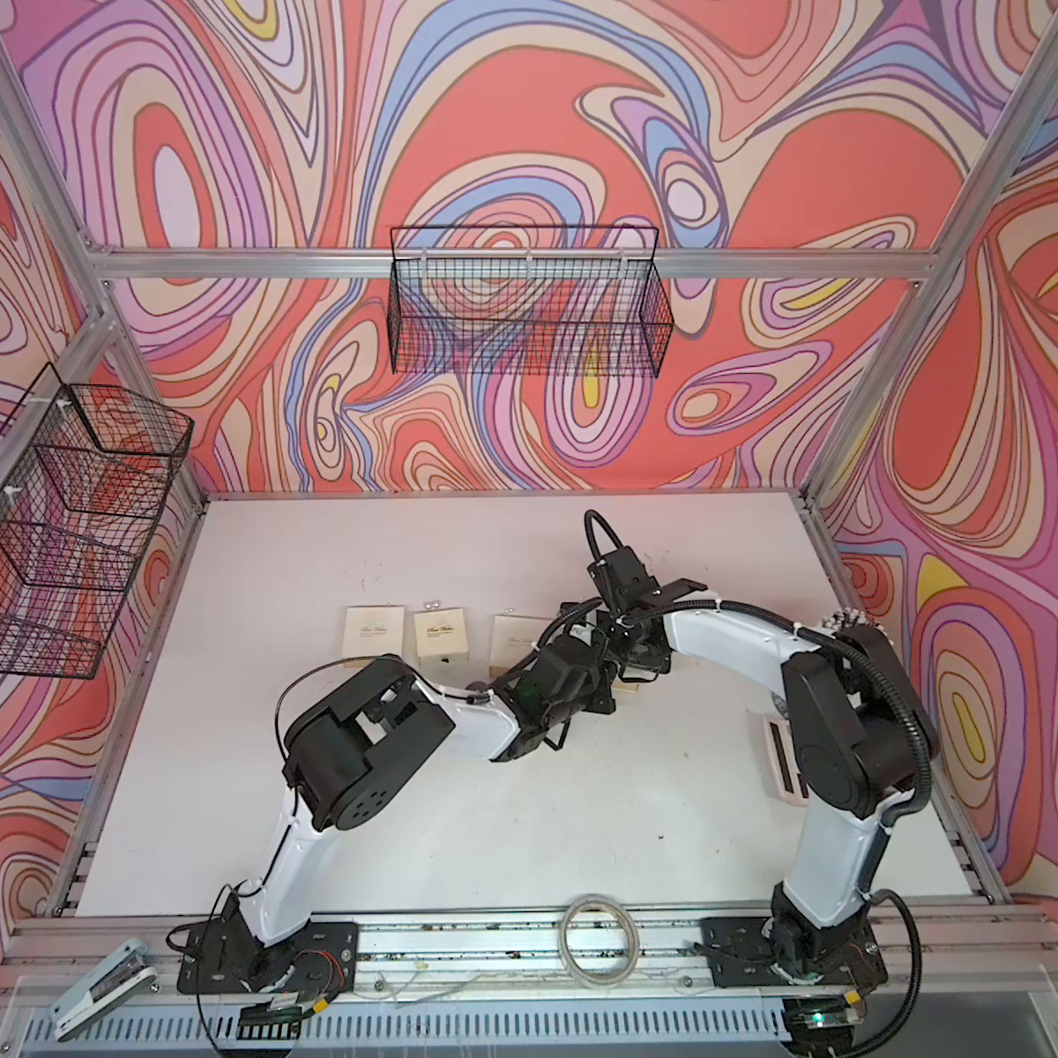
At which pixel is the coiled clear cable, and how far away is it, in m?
(635, 936), 0.741 m
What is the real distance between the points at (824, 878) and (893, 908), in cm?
19.0
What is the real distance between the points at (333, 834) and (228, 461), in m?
0.849
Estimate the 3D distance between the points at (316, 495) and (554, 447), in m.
0.467
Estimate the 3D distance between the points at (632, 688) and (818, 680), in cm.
45.1
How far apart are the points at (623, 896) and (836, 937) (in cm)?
23.5
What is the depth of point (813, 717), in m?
0.510
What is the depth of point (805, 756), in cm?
53.5
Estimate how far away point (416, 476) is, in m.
1.233
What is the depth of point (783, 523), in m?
1.198
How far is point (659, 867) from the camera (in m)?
0.825
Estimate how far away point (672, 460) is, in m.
1.210
